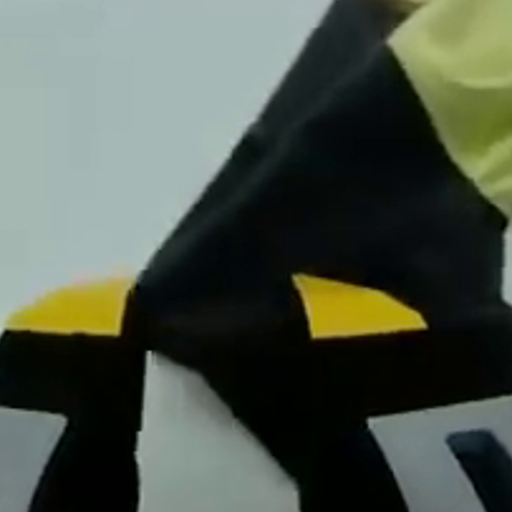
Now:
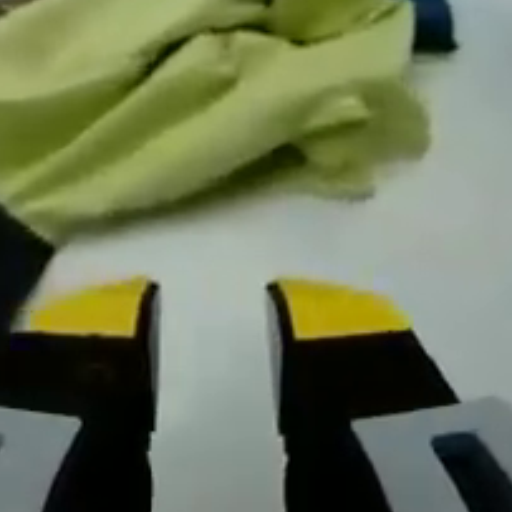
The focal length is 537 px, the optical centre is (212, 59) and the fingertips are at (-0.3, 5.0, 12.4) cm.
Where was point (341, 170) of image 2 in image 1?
out of view
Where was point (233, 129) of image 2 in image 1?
out of view
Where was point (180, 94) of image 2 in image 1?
out of view
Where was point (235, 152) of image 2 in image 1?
out of view
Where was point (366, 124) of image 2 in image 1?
out of view
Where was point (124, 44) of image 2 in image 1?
out of view
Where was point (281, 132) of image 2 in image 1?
out of view
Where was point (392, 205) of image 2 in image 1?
out of view
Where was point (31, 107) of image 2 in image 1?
[497, 95]
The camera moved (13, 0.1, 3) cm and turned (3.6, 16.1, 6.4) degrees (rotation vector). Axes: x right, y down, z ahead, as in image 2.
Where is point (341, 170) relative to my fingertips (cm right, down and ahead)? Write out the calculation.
Same point in image 1: out of view, so can't triangulate
Estimated depth ~ 22.6 cm
Right of the camera ~ 5.7 cm
Down from the camera ~ 4.9 cm
From the fingertips = (right, down, depth) - fingertips = (5.7, 4.9, 22.6) - (-0.3, 5.0, 12.4) = (6.0, -0.1, 10.2) cm
Would closing now pinch that exact spot? no
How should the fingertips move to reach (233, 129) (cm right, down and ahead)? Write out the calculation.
Same point in image 1: out of view, so can't triangulate
Estimated depth ~ 21.0 cm
Right of the camera = (x - centre x) * depth / focal length = (233 - 212) * 21.0 / 537 = 0.8 cm
Down from the camera = (y - centre y) * depth / focal length = (129 - 59) * 21.0 / 537 = 2.7 cm
From the fingertips = (right, down, depth) - fingertips = (0.8, 2.7, 21.0) - (-0.3, 5.0, 12.4) = (1.1, -2.3, 8.6) cm
Would closing now pinch that exact spot? no
